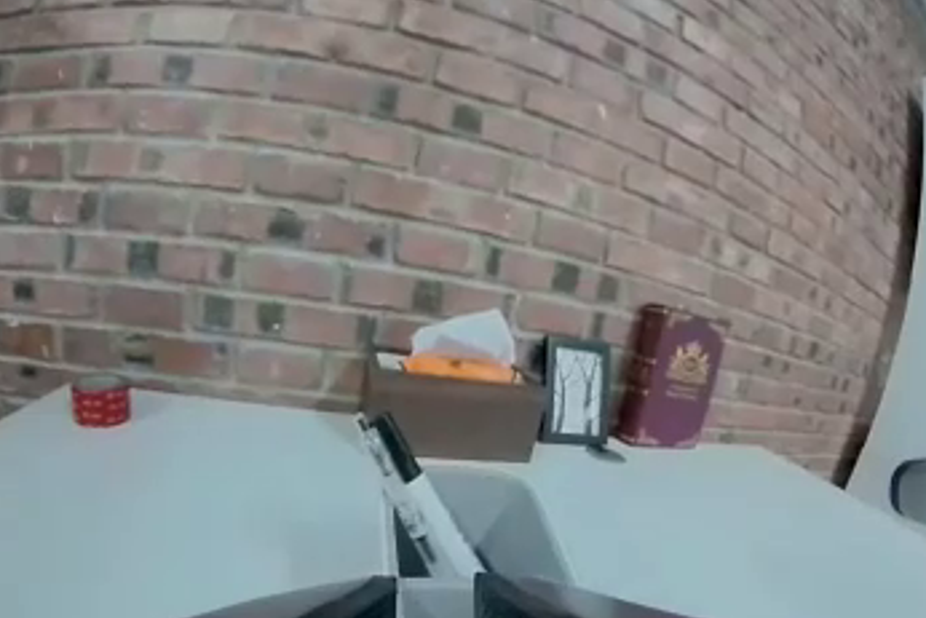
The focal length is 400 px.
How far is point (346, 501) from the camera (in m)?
0.34
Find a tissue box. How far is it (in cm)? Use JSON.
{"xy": [450, 418], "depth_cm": 43.5}
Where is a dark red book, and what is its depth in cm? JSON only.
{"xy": [670, 375], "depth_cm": 58.4}
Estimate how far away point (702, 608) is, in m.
0.27
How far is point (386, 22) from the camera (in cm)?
40.9
